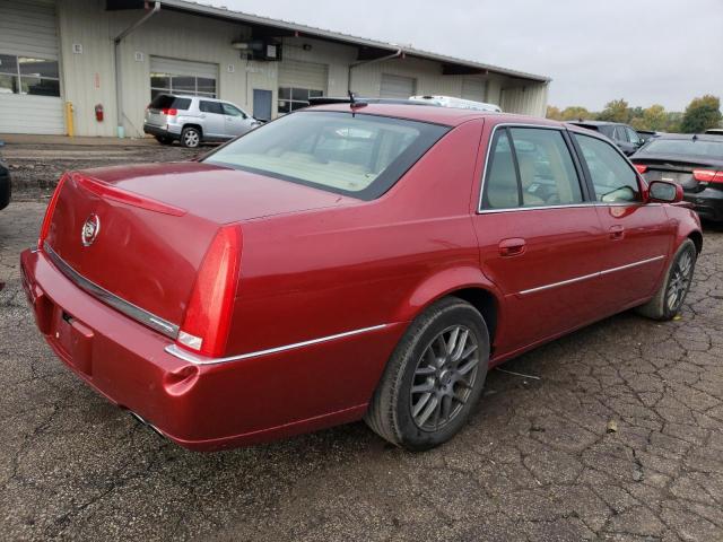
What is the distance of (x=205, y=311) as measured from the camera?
1958mm

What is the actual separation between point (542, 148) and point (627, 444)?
5.47 ft

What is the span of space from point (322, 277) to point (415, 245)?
1.63 feet

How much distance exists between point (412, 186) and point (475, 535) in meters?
1.41

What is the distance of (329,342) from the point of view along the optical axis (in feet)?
7.21

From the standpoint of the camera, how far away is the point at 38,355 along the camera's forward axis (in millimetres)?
3416

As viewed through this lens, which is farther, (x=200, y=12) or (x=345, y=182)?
(x=200, y=12)

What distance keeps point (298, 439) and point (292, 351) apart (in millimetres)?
868

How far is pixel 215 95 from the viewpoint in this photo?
22.6 meters

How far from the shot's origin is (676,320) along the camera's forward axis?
4996mm

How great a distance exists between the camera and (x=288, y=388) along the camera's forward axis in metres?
2.14

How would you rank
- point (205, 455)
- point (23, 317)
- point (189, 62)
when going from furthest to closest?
point (189, 62)
point (23, 317)
point (205, 455)

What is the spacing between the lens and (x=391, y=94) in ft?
91.1

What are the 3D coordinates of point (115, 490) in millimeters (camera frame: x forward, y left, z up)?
(2334, 963, -861)

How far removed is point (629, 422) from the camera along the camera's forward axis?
3.18 meters

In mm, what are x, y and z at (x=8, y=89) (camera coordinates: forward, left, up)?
(18047, 10699, 5495)

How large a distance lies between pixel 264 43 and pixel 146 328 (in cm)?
2217

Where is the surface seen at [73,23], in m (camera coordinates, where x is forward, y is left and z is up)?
(18.23, 8.80, 7.59)

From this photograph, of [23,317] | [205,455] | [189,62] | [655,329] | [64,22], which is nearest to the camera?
[205,455]

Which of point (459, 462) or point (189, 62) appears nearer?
point (459, 462)

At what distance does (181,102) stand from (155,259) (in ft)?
57.6

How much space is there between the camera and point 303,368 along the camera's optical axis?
2.15 meters

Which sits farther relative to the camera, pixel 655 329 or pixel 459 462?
pixel 655 329
